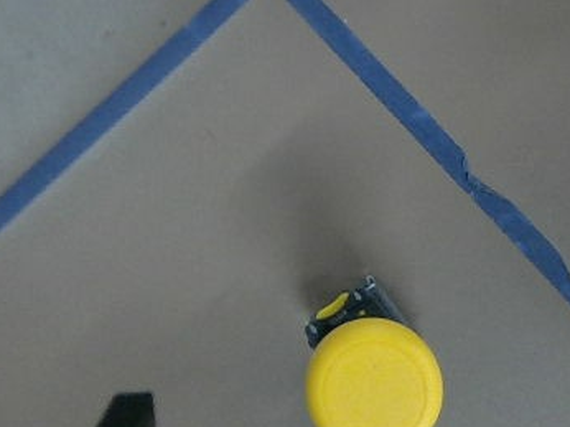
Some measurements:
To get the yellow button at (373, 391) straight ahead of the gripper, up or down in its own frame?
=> In the tool frame, the vertical direction toward the yellow button at (373, 391) is down.
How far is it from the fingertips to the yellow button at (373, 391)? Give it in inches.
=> The fingertips are 3.2 inches from the yellow button at (373, 391).
